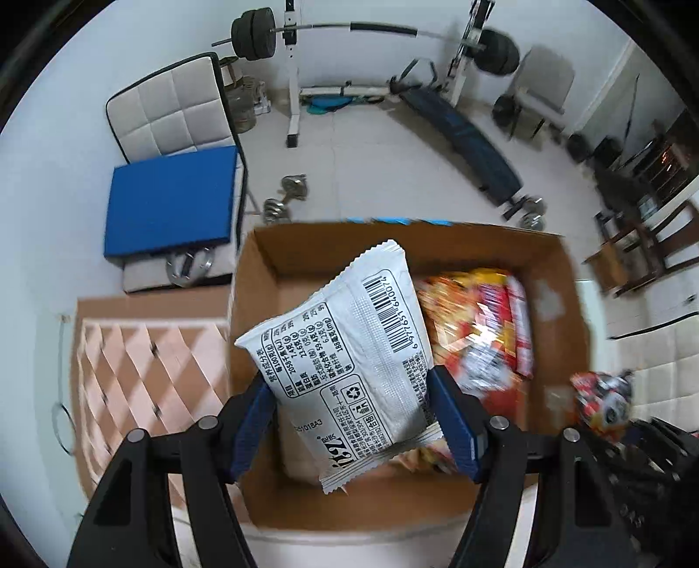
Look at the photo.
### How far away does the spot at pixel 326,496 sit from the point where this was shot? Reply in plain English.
I'd say 0.206 m.

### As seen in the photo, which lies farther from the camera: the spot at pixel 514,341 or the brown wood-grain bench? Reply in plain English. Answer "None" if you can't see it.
None

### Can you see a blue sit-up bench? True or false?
true

